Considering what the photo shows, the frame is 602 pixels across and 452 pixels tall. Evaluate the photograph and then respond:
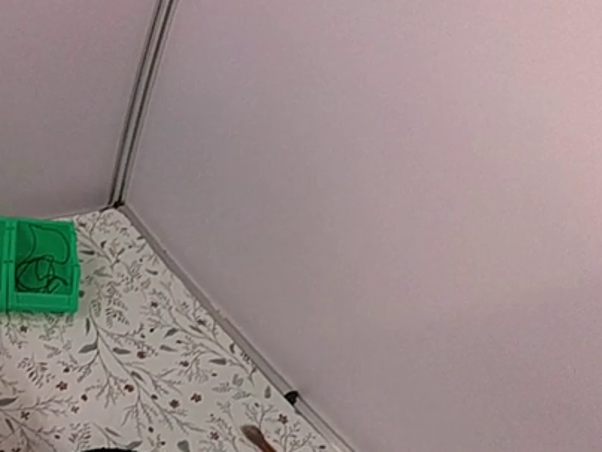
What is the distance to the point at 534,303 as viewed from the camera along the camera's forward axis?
0.57 meters

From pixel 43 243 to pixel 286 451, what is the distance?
56.4 centimetres

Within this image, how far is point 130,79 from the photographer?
991 mm

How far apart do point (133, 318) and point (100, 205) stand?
397 millimetres

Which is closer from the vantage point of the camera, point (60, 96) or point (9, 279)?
point (9, 279)

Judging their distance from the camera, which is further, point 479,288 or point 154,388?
point 154,388

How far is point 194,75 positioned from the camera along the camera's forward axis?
913mm

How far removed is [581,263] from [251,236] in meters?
0.54

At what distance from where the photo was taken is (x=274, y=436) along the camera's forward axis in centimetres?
76.1

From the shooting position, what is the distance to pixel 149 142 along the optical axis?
1.04 m

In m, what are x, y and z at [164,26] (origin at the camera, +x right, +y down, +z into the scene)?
(-0.270, -0.400, 0.938)

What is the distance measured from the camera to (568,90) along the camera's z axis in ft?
1.67

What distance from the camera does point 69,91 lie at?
90.1 cm

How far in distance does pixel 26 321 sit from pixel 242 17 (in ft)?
2.06

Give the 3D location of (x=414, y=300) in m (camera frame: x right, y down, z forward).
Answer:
(0.158, 0.103, 0.686)

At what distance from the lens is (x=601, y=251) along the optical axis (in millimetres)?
512

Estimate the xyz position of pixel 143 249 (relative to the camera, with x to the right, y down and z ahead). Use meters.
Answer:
(-0.325, 0.049, 1.017)

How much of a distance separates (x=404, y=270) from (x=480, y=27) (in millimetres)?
337

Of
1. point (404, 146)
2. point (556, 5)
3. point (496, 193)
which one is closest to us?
point (556, 5)

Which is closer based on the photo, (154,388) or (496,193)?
(496,193)

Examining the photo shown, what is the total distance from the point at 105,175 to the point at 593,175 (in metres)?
0.98

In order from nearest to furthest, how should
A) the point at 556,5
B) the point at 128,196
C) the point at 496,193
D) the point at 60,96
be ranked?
1. the point at 556,5
2. the point at 496,193
3. the point at 60,96
4. the point at 128,196

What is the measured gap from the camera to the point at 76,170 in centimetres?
102.5
